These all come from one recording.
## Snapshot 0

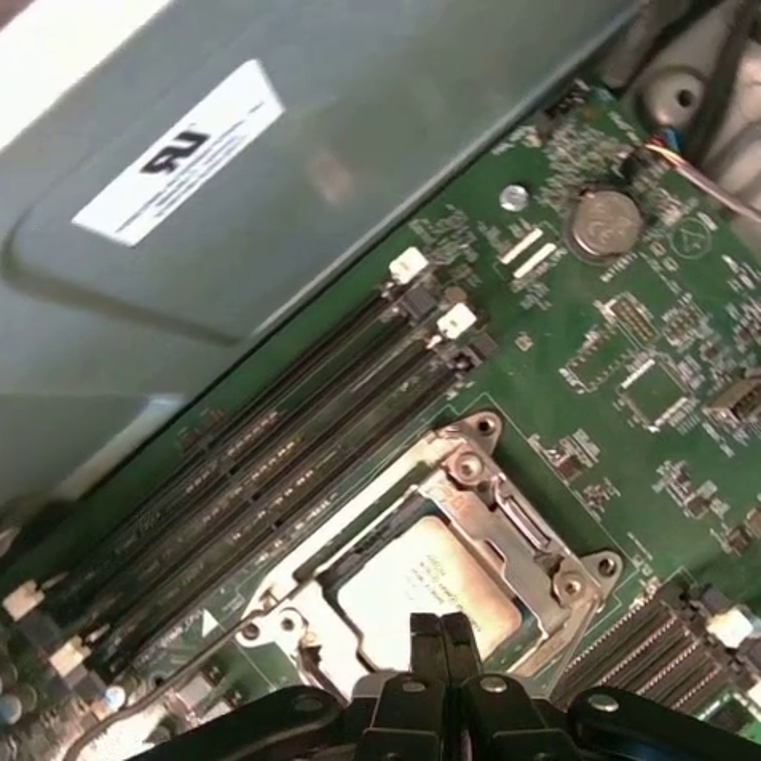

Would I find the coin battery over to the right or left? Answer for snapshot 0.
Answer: right
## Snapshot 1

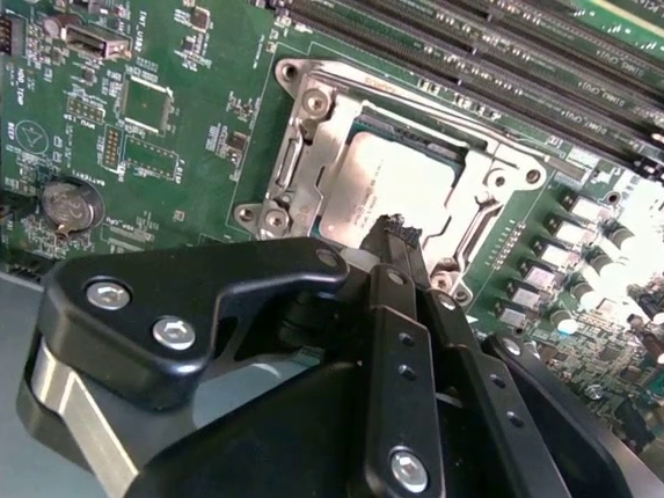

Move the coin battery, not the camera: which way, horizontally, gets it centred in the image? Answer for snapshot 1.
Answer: right
